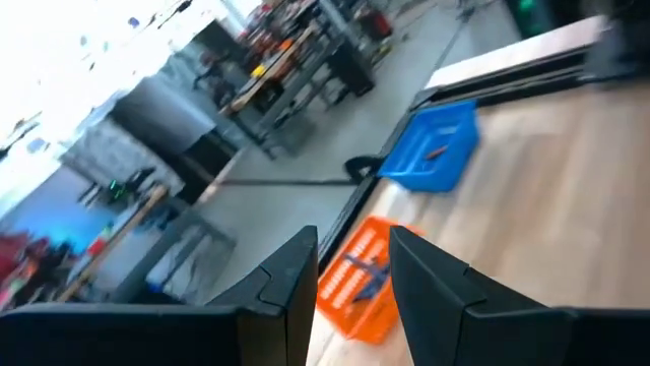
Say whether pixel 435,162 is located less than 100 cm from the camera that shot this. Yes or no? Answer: Yes
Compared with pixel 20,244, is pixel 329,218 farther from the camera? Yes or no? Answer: No
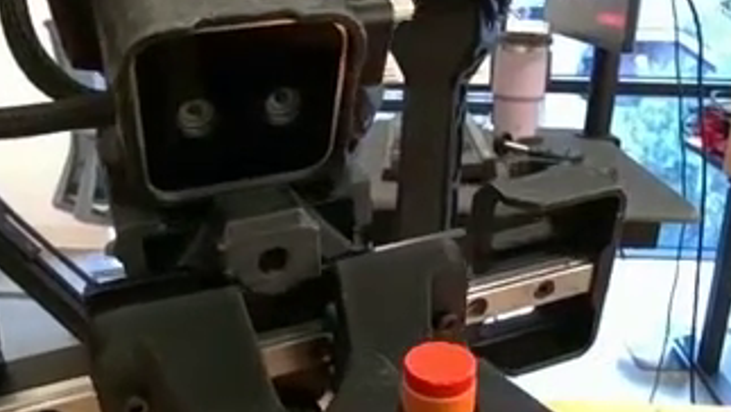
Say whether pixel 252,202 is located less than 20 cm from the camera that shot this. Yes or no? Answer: Yes
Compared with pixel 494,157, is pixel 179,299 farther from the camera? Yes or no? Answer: No
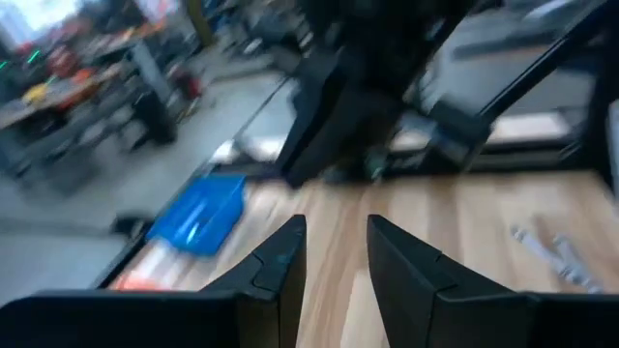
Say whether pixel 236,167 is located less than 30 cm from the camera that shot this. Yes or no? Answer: No
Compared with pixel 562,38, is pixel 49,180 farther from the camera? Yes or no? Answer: Yes
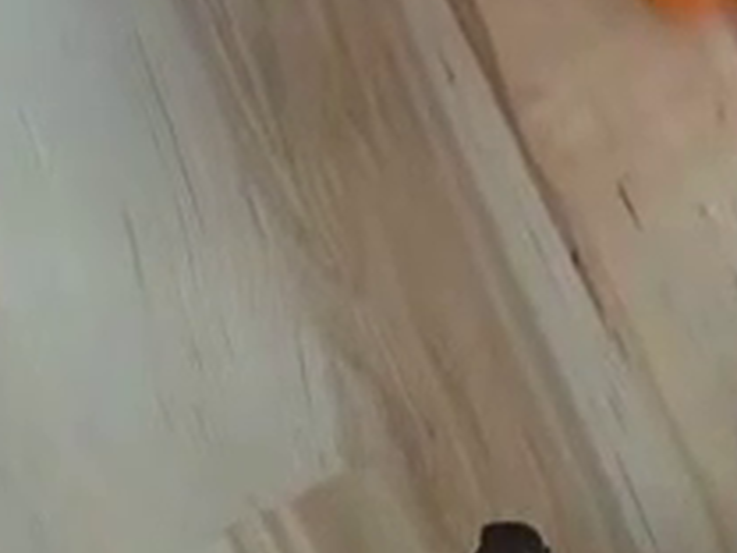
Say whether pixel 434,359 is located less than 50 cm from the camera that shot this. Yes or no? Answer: Yes
